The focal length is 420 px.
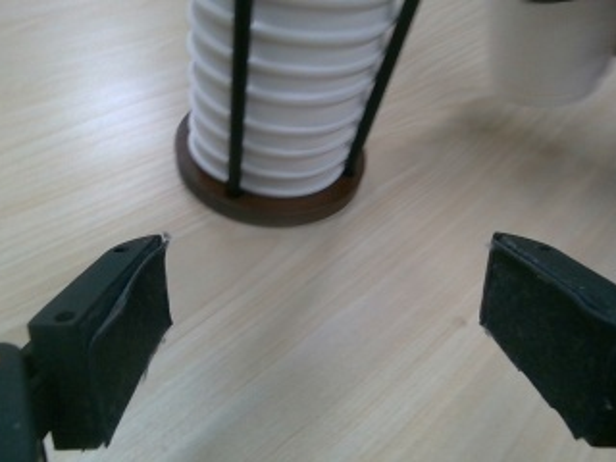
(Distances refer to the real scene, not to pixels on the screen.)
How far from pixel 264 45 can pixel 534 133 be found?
240 millimetres

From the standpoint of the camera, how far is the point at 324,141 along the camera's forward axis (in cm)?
18.6

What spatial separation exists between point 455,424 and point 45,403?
5.80 inches

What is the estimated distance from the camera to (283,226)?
20.7 centimetres

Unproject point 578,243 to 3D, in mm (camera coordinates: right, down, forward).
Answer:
(151, 7, 241)

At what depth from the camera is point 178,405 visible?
5.81 inches

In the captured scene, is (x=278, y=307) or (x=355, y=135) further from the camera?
(x=355, y=135)

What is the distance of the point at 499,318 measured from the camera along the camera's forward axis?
0.309ft

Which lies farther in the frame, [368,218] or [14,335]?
[368,218]

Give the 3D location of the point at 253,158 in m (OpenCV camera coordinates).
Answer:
(-0.025, -0.033, 0.187)

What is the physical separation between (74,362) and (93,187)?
16.4 centimetres

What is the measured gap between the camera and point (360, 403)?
0.16 meters

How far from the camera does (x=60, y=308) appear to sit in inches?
2.58

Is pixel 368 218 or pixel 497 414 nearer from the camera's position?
pixel 497 414

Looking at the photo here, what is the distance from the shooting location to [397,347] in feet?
0.59

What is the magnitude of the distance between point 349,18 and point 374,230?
0.11 m

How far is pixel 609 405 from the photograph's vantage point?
0.225ft
